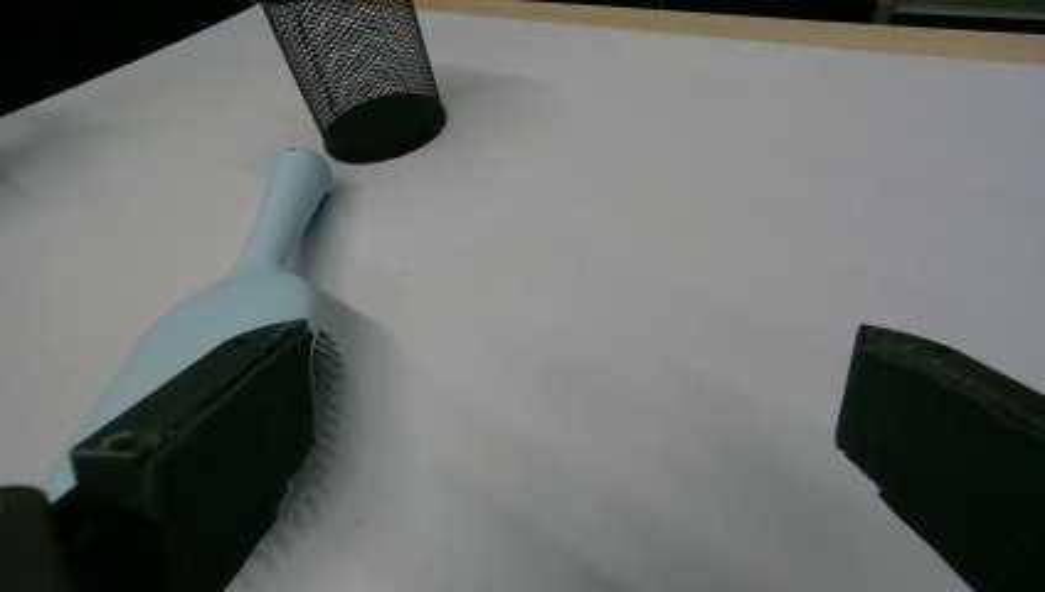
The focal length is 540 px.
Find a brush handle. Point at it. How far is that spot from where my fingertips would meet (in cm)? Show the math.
Where the fingertips would meet: at (564, 327), depth ≈ 11.2 cm
Brush handle: at (299, 181), depth ≈ 27.6 cm
Ahead = object depth - fingertip depth = 27.6 - 11.2 = 16.4 cm
Right of the fingertips ≈ -12.4 cm
Down from the fingertips ≈ -6.6 cm
Straight-line distance = √(ahead² + right² + down²) = √(16.4² + (-12.4)² + (-6.6)²) = 21.6 cm
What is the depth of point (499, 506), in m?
0.17
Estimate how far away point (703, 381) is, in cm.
18.3
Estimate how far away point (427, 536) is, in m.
0.17
